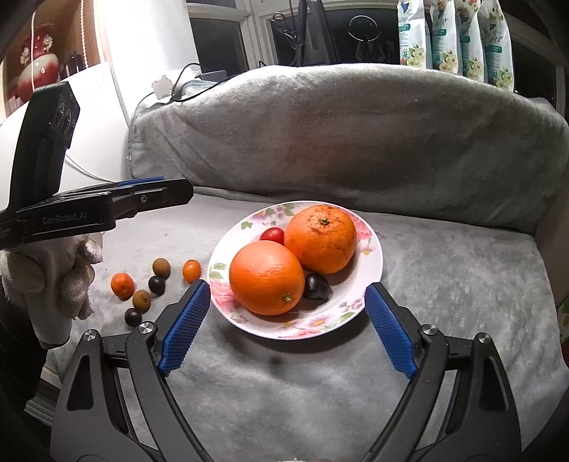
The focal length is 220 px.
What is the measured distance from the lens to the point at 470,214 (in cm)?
21.7

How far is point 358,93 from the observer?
0.198 metres

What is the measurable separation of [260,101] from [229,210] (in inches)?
7.11

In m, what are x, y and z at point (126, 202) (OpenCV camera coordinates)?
(-0.089, -0.012, 0.099)

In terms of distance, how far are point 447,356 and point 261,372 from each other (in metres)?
0.150

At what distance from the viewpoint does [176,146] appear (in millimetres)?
363

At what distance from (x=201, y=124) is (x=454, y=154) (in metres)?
0.355

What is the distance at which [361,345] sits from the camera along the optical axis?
0.514 ft

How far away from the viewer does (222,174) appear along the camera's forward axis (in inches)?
14.15

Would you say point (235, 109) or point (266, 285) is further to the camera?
point (235, 109)

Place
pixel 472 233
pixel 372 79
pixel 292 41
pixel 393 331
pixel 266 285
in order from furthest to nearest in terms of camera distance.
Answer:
pixel 292 41, pixel 472 233, pixel 372 79, pixel 266 285, pixel 393 331

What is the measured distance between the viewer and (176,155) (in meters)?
0.388

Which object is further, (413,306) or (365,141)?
(365,141)

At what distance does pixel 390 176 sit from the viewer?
24.7cm

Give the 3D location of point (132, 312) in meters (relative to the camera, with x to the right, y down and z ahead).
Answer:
(-0.181, 0.104, 0.197)

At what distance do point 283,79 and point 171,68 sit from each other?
19.20 inches

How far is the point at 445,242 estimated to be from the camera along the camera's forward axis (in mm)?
217

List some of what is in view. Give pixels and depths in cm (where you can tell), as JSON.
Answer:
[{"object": "floral plate", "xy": [373, 262], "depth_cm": 19.3}, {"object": "small tangerine", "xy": [122, 284], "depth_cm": 22.9}, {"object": "kumquat", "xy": [192, 269], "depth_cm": 24.2}, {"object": "dark fruit", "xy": [314, 286], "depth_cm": 18.9}, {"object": "red cherry tomato", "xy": [272, 234]}]
